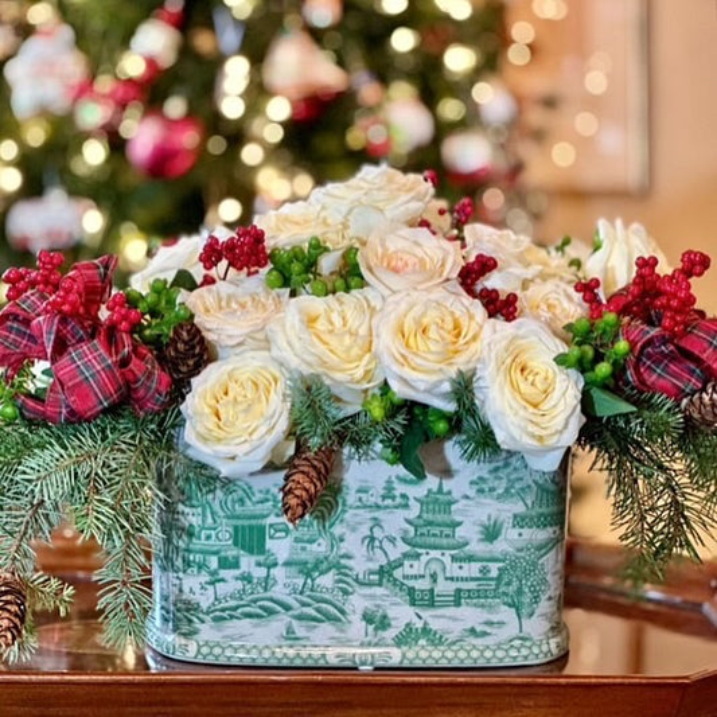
the pine branch @ [654, 484] width across - 0.08 meters
the green porcelain container @ [370, 569] longest visible dimension - 0.30 meters
the pine cone @ [306, 482]–the evergreen sprig @ [471, 423] distance - 0.13 meters
the evergreen sprig @ [471, 423] depth value - 1.42 meters
